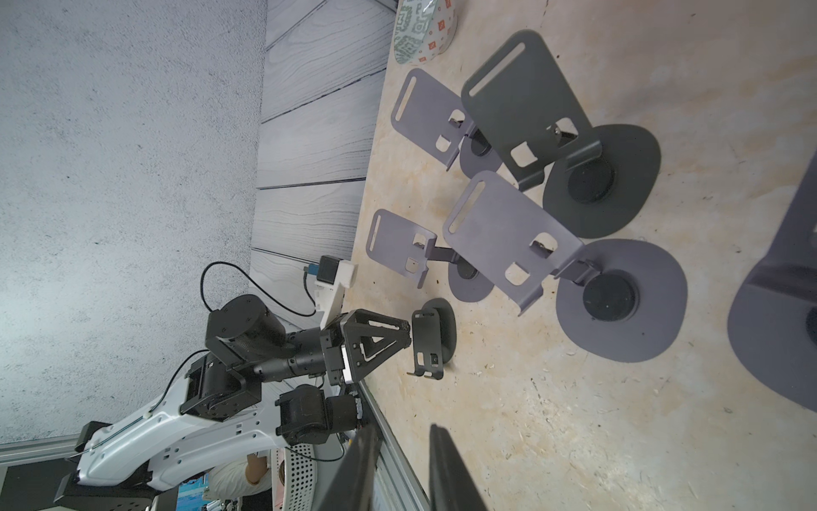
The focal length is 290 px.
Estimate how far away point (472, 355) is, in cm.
33.0
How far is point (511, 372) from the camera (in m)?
0.285
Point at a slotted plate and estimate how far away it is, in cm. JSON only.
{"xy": [492, 238], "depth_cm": 20.0}
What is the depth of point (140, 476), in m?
0.405
